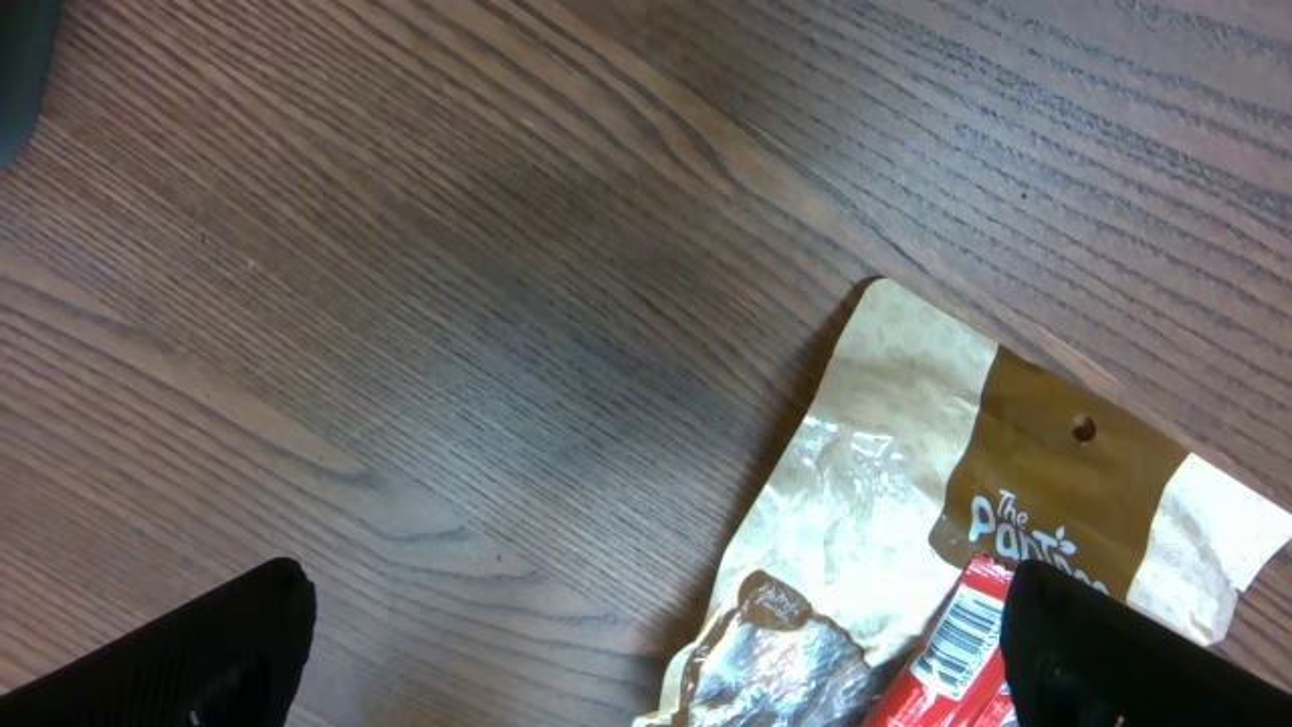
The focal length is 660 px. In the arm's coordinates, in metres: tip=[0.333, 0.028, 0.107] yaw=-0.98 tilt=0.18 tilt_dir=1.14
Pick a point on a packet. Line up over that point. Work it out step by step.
Packet: at (957, 455)
Spot straight below the gripper: (682, 365)
Error right in the image ≈ 0.080 m
Error up in the image ≈ -0.019 m
Image right, in the arm's axes = (cos(yaw), sin(yaw)) = (cos(-0.98), sin(-0.98)) = (0.557, -0.830)
Image up, in the arm's axes = (-sin(yaw), cos(yaw)) = (0.830, 0.557)
Move = error right × image right + error up × image up = 0.080 × (0.557, -0.830) + (-0.019) × (0.830, 0.557) = (0.029, -0.077) m
New position = tip + move = (0.333, 0.028) + (0.029, -0.077) = (0.362, -0.049) m
Length of the move = √(0.029² + (-0.077)²) = 0.082 m
Lined up already (within 0.02 m)? 0.082 ≥ 0.02, so no
